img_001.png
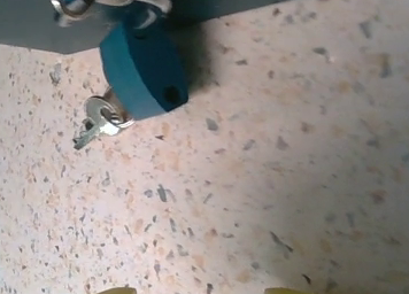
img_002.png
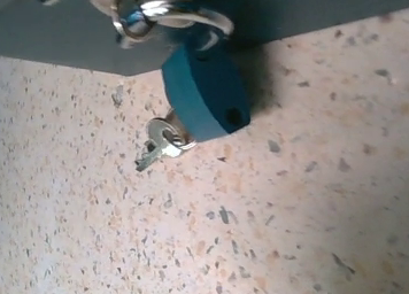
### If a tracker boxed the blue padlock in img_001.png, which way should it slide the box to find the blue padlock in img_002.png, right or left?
Right

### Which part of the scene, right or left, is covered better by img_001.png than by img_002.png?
Right

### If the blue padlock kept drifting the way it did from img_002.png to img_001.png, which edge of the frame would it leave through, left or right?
Left

